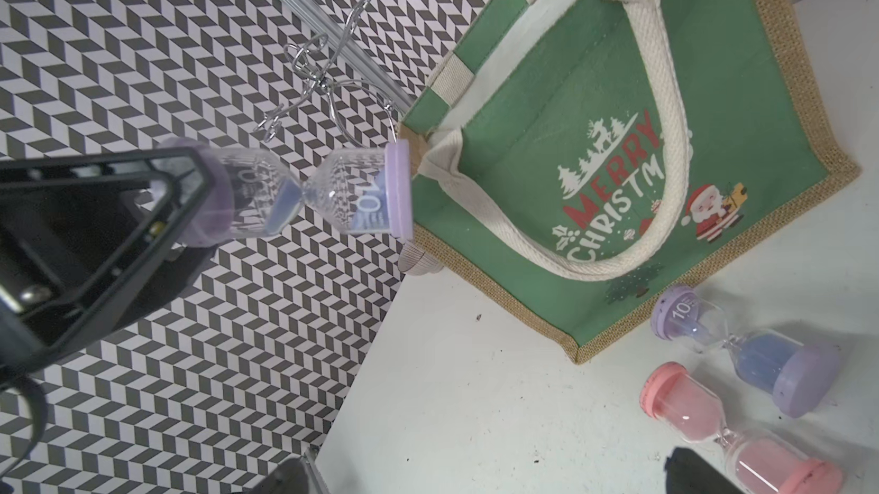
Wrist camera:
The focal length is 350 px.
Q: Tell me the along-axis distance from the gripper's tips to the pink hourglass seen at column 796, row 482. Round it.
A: Approx. 6 centimetres.
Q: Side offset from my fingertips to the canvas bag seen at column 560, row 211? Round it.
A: Right: 6 centimetres.
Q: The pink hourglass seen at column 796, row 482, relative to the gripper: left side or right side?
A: Right.
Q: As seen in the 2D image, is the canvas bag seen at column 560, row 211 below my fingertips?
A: No.
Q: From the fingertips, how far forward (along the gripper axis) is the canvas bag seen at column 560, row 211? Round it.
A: Approx. 17 centimetres.
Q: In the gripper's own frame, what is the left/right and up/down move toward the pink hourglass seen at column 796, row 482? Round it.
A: Right: 17 centimetres; down: 8 centimetres.
